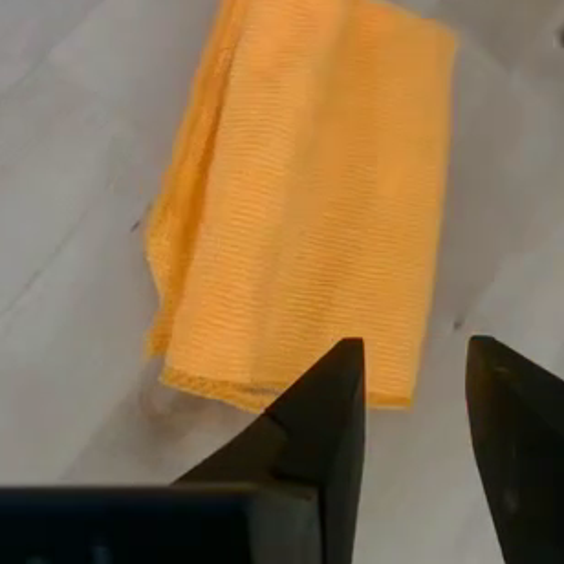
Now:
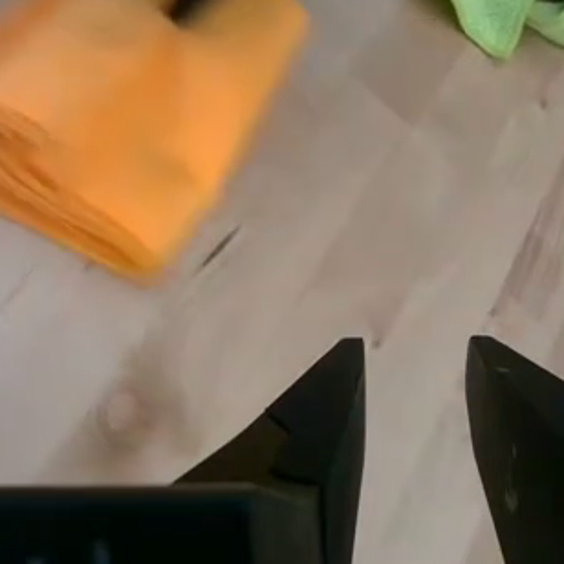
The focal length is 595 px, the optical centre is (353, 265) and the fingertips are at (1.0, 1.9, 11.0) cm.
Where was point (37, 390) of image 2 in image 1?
[73, 369]
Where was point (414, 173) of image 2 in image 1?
[513, 127]
